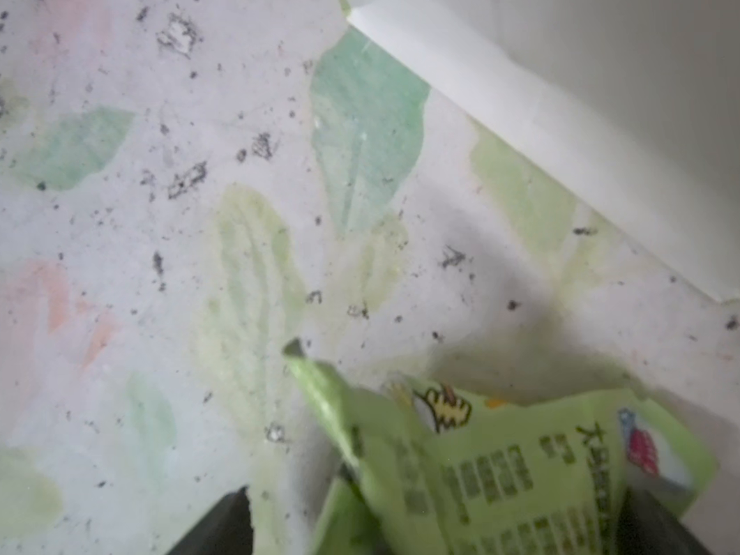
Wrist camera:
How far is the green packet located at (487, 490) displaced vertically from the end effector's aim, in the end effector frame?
2.0 cm up

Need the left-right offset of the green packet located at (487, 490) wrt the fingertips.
1.0 cm right

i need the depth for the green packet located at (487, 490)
7.7 cm

